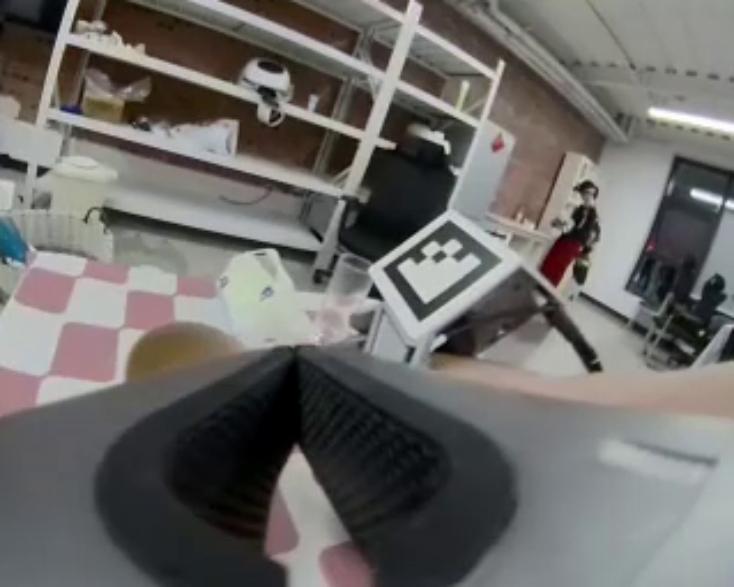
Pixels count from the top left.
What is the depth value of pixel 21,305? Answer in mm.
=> About 274 mm.
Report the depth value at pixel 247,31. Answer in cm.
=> About 161.4 cm.
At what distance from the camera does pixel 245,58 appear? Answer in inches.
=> About 76.6 in.
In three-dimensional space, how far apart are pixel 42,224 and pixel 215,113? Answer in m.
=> About 1.654 m.
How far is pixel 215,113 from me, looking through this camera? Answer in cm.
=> About 205.4 cm.
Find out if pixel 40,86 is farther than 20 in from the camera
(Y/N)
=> Y.
